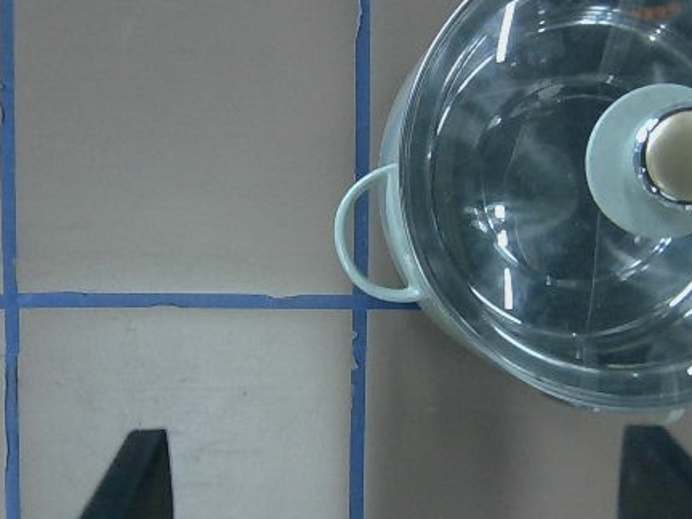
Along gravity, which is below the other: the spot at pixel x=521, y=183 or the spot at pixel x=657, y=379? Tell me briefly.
The one that's lower is the spot at pixel x=521, y=183.
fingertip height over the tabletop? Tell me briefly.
The fingertips are 35.3 cm off the tabletop.
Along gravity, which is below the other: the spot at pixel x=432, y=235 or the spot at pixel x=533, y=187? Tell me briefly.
The one that's lower is the spot at pixel x=533, y=187.
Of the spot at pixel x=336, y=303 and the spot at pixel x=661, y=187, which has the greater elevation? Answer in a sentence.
Of the spot at pixel x=336, y=303 and the spot at pixel x=661, y=187, the spot at pixel x=661, y=187 is higher.
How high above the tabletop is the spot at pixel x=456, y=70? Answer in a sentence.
Measured up from the tabletop, the spot at pixel x=456, y=70 is at 12.9 cm.
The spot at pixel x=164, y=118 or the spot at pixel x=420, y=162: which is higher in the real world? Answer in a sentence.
Of the spot at pixel x=164, y=118 and the spot at pixel x=420, y=162, the spot at pixel x=420, y=162 is higher.
